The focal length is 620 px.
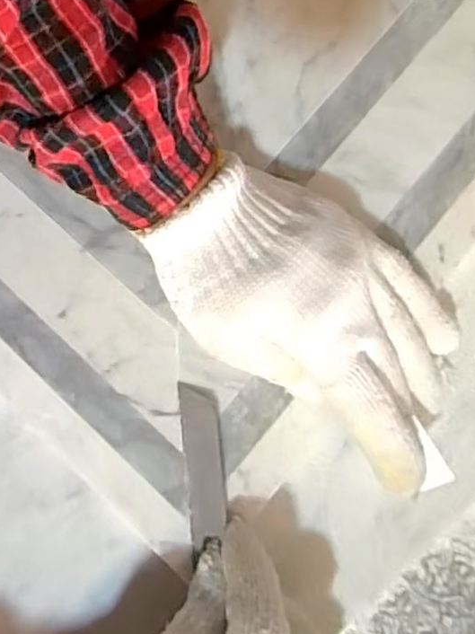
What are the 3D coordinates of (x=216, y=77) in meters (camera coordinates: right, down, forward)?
(-0.011, -0.128, 0.313)

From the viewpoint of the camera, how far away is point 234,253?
0.867 feet

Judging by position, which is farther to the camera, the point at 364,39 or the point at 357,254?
the point at 364,39

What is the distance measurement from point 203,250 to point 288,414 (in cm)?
9.6

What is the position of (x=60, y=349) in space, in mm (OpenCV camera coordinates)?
(-88, 14, 302)

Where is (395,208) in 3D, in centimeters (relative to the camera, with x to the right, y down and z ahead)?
(7.7, -5.8, 32.6)

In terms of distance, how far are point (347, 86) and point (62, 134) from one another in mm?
171

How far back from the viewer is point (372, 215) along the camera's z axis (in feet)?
1.064

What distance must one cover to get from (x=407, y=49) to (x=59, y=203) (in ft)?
0.658

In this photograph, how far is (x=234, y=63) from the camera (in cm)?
31.5

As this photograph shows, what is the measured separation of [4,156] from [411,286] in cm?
21.0

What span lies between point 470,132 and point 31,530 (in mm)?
295

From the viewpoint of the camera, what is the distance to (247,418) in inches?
12.35

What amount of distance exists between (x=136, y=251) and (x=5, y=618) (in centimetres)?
17.9

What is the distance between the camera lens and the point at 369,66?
0.324m

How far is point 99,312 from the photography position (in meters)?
0.305

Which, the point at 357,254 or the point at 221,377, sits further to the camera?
the point at 221,377

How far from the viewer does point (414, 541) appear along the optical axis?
339 mm

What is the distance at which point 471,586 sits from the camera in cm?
35.0

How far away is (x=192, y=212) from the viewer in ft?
0.857
